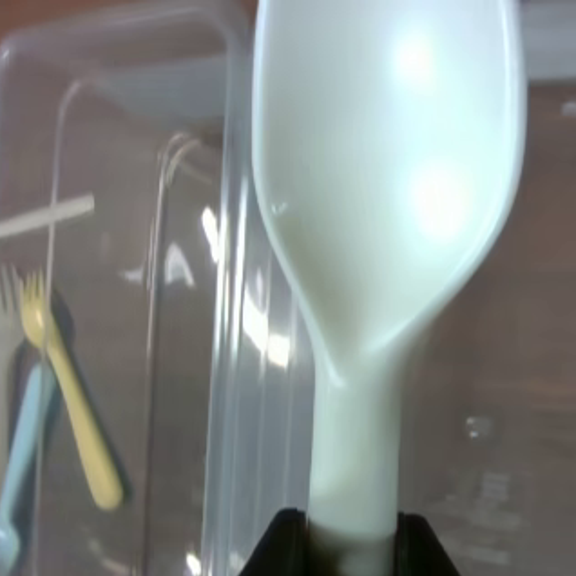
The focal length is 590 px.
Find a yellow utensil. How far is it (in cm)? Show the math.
Pixel: (40, 328)
Endpoints: (25, 283), (111, 508)
Size in the image = √((111 - 25)² + (508 - 283)²) = 241 px
Actual size ≈ 15.6 cm
Distance from the camera = focal length × actual size / size in the image = 590 × 15.6 / 241 = 38.2 cm
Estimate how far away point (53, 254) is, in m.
0.372
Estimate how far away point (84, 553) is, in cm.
35.6
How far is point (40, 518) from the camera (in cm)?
37.1
